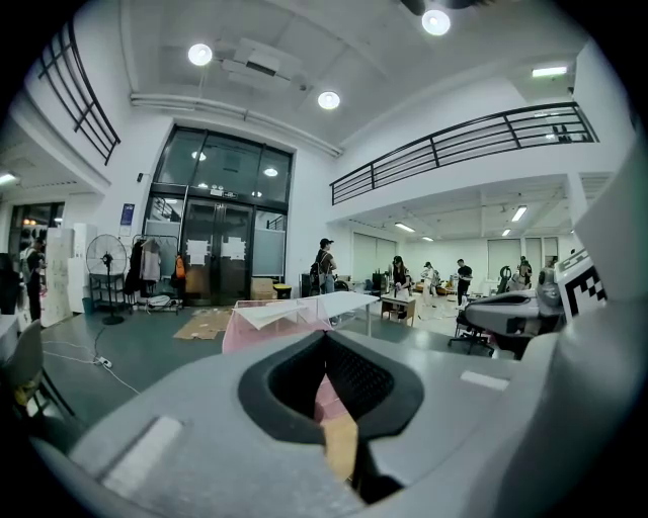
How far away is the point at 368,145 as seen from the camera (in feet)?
11.671

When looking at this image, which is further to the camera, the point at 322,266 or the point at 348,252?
the point at 348,252

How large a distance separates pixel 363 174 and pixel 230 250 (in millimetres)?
3829

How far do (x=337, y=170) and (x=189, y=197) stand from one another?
4.245 meters

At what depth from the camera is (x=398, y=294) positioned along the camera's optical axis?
9.485 feet

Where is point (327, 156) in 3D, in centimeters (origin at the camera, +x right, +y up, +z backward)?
(17.3, 334.7, -457.7)

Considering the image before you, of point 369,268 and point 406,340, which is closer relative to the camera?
point 406,340

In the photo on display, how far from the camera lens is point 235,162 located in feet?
10.695

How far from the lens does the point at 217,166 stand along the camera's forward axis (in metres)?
3.007

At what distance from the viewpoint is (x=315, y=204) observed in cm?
433.2

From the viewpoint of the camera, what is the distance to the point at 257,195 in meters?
3.646

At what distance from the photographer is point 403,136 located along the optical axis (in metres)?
2.674

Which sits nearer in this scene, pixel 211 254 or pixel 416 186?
pixel 416 186

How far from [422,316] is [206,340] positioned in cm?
453.0

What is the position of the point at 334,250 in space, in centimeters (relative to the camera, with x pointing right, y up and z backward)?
(38.4, 16.8, -475.5)

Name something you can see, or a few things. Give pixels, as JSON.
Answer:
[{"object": "organizer", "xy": [253, 328]}]

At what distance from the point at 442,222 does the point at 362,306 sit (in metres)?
4.500

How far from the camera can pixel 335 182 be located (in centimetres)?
442.6
